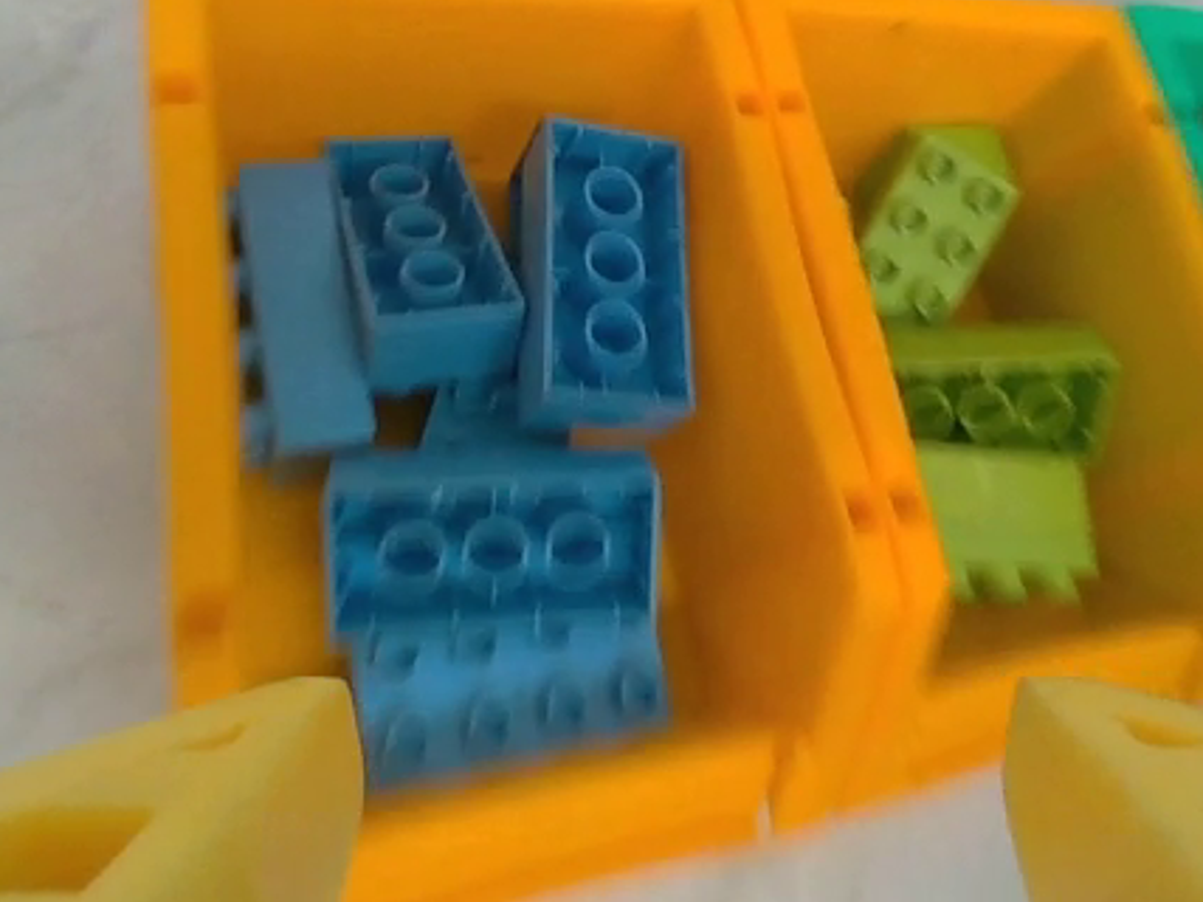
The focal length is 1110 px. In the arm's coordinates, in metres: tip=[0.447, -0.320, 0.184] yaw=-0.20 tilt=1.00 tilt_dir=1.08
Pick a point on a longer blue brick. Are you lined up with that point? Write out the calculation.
Longer blue brick: at (300, 345)
Where the gripper would land if it went straight down: (407, 817)
Error right in the image ≈ -0.029 m
Error up in the image ≈ 0.086 m
Image right, in the arm's axes = (cos(yaw), sin(yaw)) = (cos(-0.20), sin(-0.20)) = (0.980, -0.199)
Image up, in the arm's axes = (-sin(yaw), cos(yaw)) = (0.199, 0.980)
Move = error right * image right + error up * image up = -0.029 * (0.980, -0.199) + 0.086 * (0.199, 0.980) = (-0.011, 0.090) m
Target = tip + move = (0.447, -0.320) + (-0.011, 0.090) = (0.436, -0.230) m
Distance to move = sqrt((-0.011)^2 + 0.090^2) = 0.091 m
Lined up (within 0.02 m)? 0.091 >= 0.02, so no
